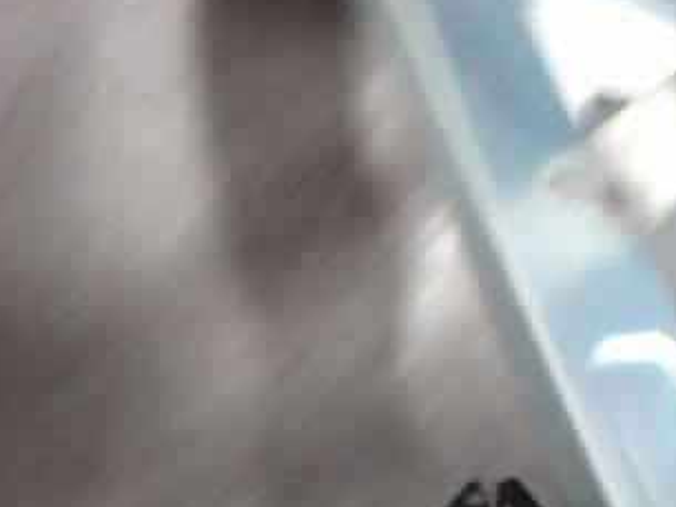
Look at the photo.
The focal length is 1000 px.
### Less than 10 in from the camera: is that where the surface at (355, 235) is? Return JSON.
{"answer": true}

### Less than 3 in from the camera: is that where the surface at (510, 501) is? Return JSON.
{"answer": false}

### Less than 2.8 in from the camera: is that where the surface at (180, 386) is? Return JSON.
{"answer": false}

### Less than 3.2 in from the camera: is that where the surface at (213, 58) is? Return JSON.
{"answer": false}

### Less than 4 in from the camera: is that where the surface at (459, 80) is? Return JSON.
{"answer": false}

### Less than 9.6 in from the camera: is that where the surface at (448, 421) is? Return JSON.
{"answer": true}

